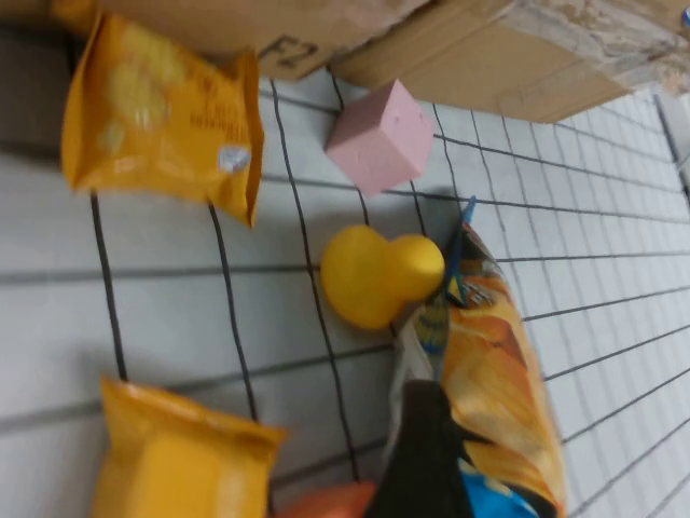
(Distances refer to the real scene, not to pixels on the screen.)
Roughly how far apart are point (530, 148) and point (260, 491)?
0.374m

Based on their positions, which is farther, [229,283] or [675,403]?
[675,403]

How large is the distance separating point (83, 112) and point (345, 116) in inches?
5.95

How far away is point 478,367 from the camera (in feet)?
0.820

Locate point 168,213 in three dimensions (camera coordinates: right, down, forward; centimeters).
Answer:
(-6.4, -2.0, 24.2)

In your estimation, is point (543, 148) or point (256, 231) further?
point (543, 148)

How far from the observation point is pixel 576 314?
46.8 centimetres

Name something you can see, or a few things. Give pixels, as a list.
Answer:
- chip bag (491, 356)

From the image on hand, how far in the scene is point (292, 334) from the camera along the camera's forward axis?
268mm

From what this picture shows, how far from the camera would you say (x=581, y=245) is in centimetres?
51.2

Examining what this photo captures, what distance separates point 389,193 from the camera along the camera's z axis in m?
0.345

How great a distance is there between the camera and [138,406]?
186mm

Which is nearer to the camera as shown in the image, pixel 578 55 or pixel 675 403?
pixel 578 55

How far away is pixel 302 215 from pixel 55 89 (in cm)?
11.2

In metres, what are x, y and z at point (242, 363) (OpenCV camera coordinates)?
(-0.037, 0.036, 0.246)

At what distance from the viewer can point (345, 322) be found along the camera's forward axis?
0.293 metres

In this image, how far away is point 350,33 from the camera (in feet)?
0.845

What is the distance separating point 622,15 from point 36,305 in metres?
0.291
